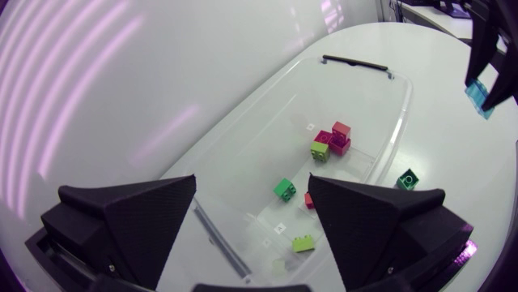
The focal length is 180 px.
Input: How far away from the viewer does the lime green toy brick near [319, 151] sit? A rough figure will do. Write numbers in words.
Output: thirty-two centimetres
